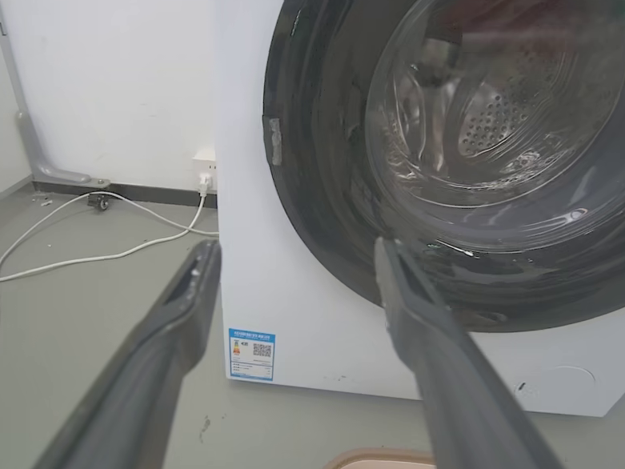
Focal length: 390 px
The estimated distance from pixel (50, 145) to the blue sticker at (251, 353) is 37.8 inches.
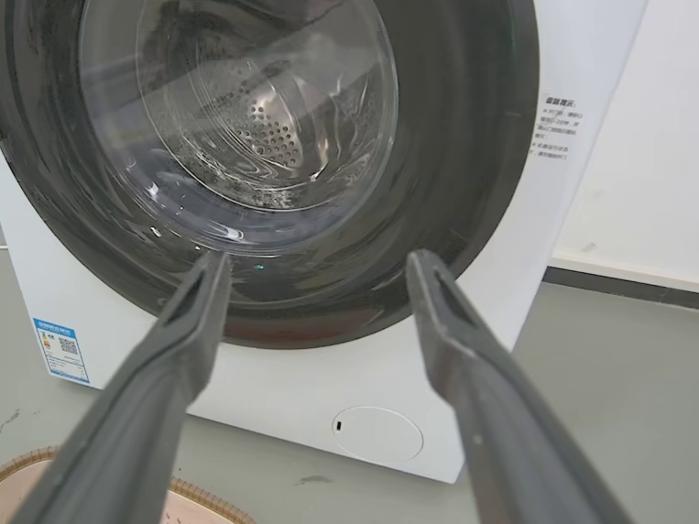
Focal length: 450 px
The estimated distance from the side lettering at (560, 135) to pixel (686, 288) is 37.0 inches.
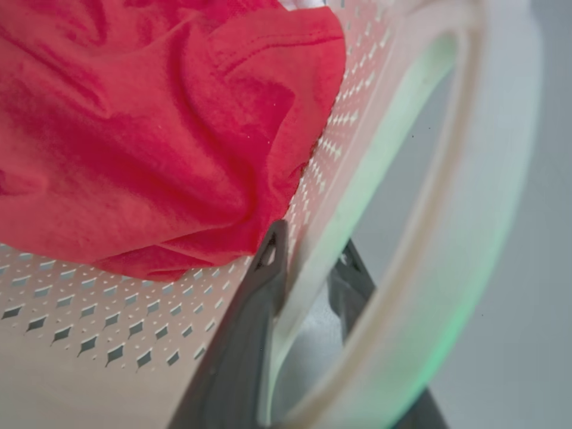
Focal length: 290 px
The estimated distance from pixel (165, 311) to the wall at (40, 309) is 2.5 inches.
